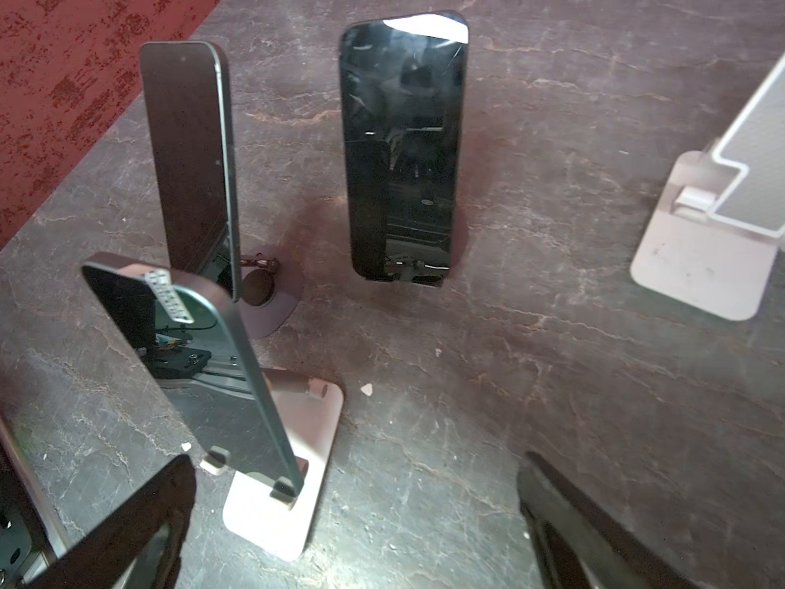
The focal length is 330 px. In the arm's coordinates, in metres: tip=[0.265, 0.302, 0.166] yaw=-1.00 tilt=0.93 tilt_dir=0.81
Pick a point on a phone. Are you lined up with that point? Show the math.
Phone: pixel (404, 56)
Going straight down, the gripper lands at: (414, 458)
Offset right in the image ≈ 0.027 m (measured parallel to the ground, though from here the point appears left of the landing spot)
Offset up in the image ≈ 0.188 m
Image right, in the arm's axes = (cos(yaw), sin(yaw)) = (cos(-1.00), sin(-1.00)) = (0.540, -0.841)
Image up, in the arm's axes = (-sin(yaw), cos(yaw)) = (0.841, 0.540)
Move = offset right · image right + offset up · image up = 0.027 · (0.540, -0.841) + 0.188 · (0.841, 0.540) = (0.173, 0.079) m
New position = tip + move = (0.265, 0.302) + (0.173, 0.079) = (0.438, 0.381) m
Distance to move = √(0.173² + 0.079²) = 0.190 m
Lined up (within 0.02 m)? 0.190 ≥ 0.02, so no
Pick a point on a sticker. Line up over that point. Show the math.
Sticker: pixel (155, 277)
Going straight down, the gripper lands at: (414, 458)
Offset right in the image ≈ -0.056 m
Offset up in the image ≈ 0.054 m
Image right, in the arm's axes = (cos(yaw), sin(yaw)) = (cos(-1.00), sin(-1.00)) = (0.540, -0.841)
Image up, in the arm's axes = (-sin(yaw), cos(yaw)) = (0.841, 0.540)
Move = offset right · image right + offset up · image up = -0.056 · (0.540, -0.841) + 0.054 · (0.841, 0.540) = (0.015, 0.076) m
New position = tip + move = (0.265, 0.302) + (0.015, 0.076) = (0.280, 0.378) m
Distance to move = √(0.015² + 0.076²) = 0.077 m
Lined up already (within 0.02 m)? 0.077 ≥ 0.02, so no
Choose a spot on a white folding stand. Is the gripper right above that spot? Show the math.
White folding stand: pixel (741, 193)
Going straight down, the gripper lands at: (414, 458)
Offset right in the image ≈ 0.198 m
Offset up in the image ≈ 0.126 m
Image right, in the arm's axes = (cos(yaw), sin(yaw)) = (cos(-1.00), sin(-1.00)) = (0.540, -0.841)
Image up, in the arm's axes = (-sin(yaw), cos(yaw)) = (0.841, 0.540)
Move = offset right · image right + offset up · image up = 0.198 · (0.540, -0.841) + 0.126 · (0.841, 0.540) = (0.213, -0.098) m
New position = tip + move = (0.265, 0.302) + (0.213, -0.098) = (0.478, 0.204) m
Distance to move = √(0.213² + (-0.098)²) = 0.234 m
Lined up (within 0.02 m)? 0.234 ≥ 0.02, so no
